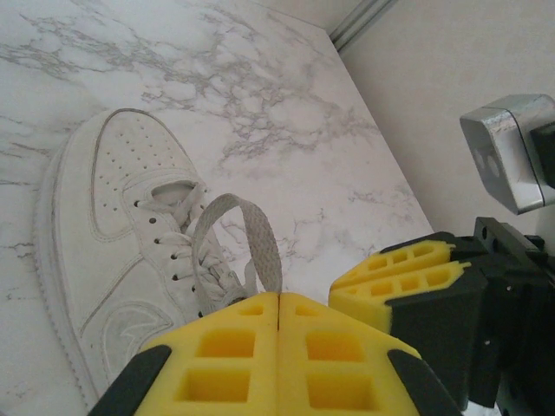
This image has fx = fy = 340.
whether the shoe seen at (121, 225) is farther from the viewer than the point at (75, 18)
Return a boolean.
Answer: False
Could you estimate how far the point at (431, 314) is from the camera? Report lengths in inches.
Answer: 5.2
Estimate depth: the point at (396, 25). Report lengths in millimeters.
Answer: 626
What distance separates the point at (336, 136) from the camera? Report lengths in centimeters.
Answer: 50.5
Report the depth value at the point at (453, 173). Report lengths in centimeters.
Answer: 60.1
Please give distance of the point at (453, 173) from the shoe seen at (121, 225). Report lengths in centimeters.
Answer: 58.1
